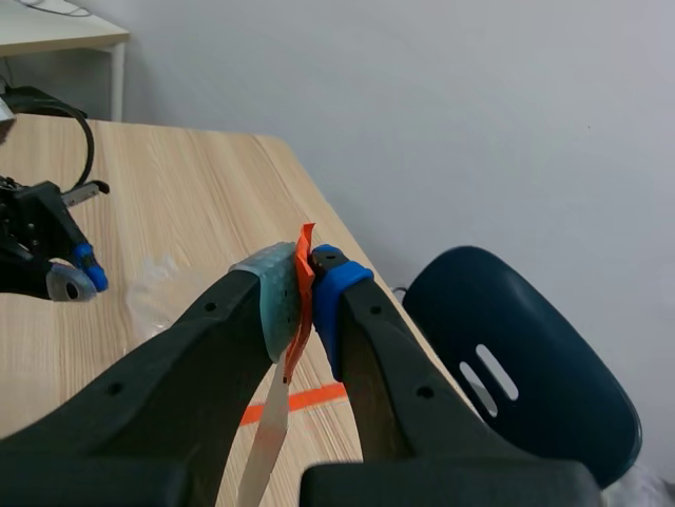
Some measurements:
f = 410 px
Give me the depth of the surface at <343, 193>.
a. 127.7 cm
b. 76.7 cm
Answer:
a. 127.7 cm
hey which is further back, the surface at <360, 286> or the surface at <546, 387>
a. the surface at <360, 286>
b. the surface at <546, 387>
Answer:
b. the surface at <546, 387>
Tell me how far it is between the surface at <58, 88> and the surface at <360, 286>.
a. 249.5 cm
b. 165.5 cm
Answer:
b. 165.5 cm
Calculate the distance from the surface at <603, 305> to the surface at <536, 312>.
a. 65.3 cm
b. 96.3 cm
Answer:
a. 65.3 cm
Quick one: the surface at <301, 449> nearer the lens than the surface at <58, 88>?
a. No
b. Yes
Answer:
b. Yes
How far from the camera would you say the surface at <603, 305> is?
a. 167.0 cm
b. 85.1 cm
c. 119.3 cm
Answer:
c. 119.3 cm
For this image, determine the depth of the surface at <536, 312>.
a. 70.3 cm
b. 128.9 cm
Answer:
a. 70.3 cm
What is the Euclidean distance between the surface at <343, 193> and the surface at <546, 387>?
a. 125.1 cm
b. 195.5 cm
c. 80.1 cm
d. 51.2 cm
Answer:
c. 80.1 cm
